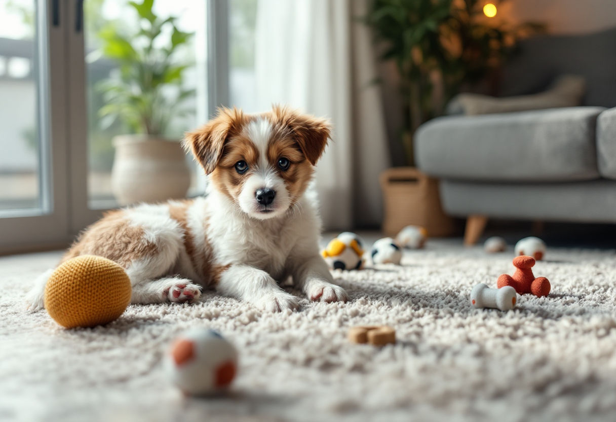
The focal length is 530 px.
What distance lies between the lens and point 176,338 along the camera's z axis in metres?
1.09

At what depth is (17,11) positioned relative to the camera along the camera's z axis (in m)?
3.18

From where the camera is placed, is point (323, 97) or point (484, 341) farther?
point (323, 97)

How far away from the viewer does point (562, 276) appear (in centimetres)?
202

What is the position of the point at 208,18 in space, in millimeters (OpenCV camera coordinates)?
(-762, -1472, 4094)

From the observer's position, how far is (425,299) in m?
1.64

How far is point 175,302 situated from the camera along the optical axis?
166 centimetres

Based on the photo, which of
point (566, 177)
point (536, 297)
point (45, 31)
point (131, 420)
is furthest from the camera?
point (45, 31)

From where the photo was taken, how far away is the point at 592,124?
8.48ft

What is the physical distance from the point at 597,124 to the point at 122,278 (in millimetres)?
2293

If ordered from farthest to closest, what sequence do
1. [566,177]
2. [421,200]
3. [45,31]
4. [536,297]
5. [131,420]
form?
1. [421,200]
2. [45,31]
3. [566,177]
4. [536,297]
5. [131,420]

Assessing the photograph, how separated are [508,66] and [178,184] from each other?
9.02ft

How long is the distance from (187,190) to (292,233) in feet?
6.52

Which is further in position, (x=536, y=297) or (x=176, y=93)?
(x=176, y=93)

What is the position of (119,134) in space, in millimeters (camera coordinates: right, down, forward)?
(-1399, -571, 3975)

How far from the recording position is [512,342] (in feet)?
3.88

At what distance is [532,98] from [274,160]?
7.92 ft

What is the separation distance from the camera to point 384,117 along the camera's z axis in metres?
4.58

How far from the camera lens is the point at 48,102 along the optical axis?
3199mm

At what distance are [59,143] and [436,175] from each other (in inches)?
91.2

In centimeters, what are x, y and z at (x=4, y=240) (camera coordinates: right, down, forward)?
(-173, 17, 305)

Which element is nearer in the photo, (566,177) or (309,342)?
(309,342)

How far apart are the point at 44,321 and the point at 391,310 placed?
952 mm
